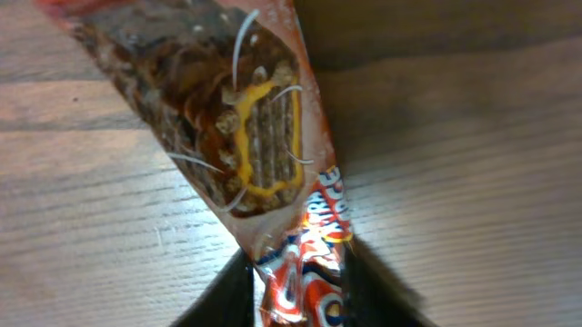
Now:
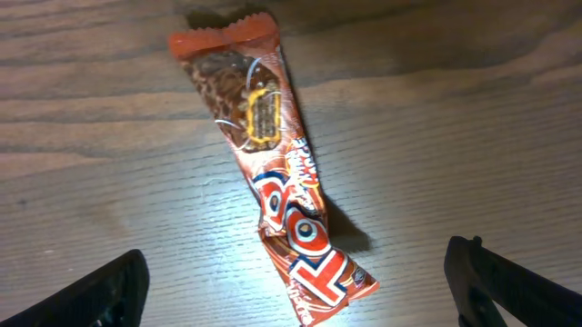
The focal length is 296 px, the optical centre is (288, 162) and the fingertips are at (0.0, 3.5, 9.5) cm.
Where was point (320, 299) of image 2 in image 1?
out of view
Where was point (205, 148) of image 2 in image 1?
[156, 176]
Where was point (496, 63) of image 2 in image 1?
out of view
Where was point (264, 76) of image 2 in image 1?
[268, 55]
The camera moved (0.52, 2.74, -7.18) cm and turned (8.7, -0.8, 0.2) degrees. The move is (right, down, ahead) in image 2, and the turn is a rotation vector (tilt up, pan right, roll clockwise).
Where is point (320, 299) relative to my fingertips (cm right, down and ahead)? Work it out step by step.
Same point in image 1: out of view, so can't triangulate
Estimated depth ≈ 15.9 cm
Right of the camera = (x − centre x) × depth ÷ focal length = (320 − 288) × 15.9 ÷ 296 = 1.7 cm
Down from the camera = (y − centre y) × depth ÷ focal length = (299 − 162) × 15.9 ÷ 296 = 7.4 cm
From the fingertips = (right, down, depth) − fingertips = (1.7, 7.4, 15.9) − (0.0, 3.5, 9.5) = (1.7, 3.9, 6.4) cm
Between the fingers? no
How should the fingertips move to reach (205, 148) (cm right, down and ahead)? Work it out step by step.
Same point in image 1: (156, 176)
Lens distortion: small
Without the rotation = (156, 176) rotated by (-8.7, 0.8, -0.2) degrees = (159, 222)
Parallax in y = 222 − 148 = 74 px
Pixels from centre = 222 − 162 = 60 px
Depth = (focal length × move down − pixels from centre × move ahead) ÷ parallax = (296 × 2.74 − 60 × (-7.18)) ÷ 74 = (811.04 − (-430.8)) ÷ 74 = 1241.84 ÷ 74 = 16.8 cm
Right of the camera = (x − centre x) × depth ÷ focal length = (205 − 288) × 16.8 ÷ 296 = -4.7 cm
Down from the camera = (y − centre y) × depth ÷ focal length = (148 − 162) × 16.8 ÷ 296 = -0.8 cm
From the fingertips = (right, down, depth) − fingertips = (-4.7, -0.8, 16.8) − (0.0, 3.5, 9.5) = (-4.7, -4.3, 7.3) cm
Between the fingers? no
